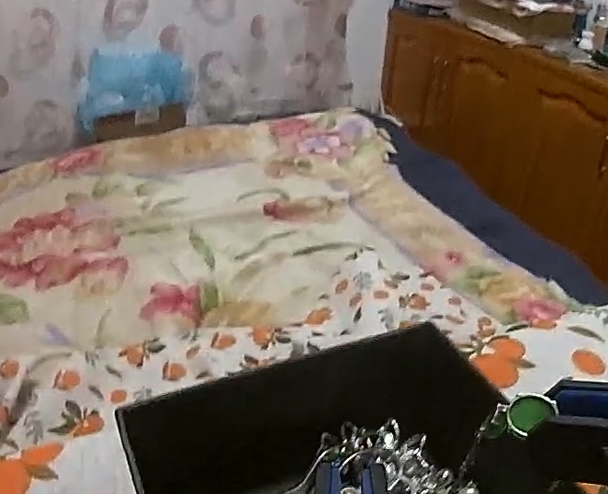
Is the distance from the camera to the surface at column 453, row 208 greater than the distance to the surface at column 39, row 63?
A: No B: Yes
A
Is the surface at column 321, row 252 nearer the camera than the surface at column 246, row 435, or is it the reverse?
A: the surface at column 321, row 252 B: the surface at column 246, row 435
B
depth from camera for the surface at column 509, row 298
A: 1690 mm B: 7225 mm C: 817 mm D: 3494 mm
C
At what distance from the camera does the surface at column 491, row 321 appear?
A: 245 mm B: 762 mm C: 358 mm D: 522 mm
B
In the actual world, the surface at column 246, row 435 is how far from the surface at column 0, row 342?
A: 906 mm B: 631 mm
B
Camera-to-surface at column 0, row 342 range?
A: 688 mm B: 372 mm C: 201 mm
A
